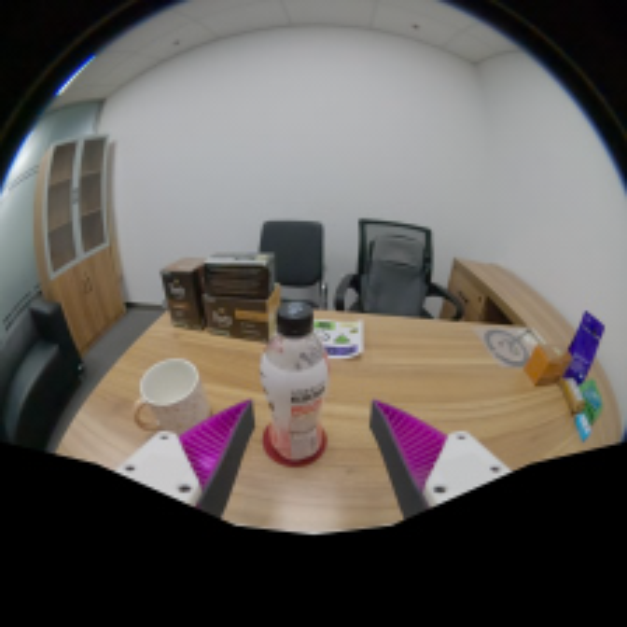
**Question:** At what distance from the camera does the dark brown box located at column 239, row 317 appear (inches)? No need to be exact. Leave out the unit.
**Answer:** 19

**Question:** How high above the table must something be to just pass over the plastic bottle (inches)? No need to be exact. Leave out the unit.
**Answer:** 9

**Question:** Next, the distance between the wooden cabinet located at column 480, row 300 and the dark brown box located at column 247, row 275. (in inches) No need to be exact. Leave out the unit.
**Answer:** 41

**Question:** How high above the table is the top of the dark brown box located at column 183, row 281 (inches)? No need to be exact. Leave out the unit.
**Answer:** 6

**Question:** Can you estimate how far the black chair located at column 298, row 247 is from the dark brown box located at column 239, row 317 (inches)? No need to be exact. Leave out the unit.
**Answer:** 38

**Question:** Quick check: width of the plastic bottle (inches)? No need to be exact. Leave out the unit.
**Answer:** 2

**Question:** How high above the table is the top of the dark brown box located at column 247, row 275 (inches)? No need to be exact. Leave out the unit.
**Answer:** 7

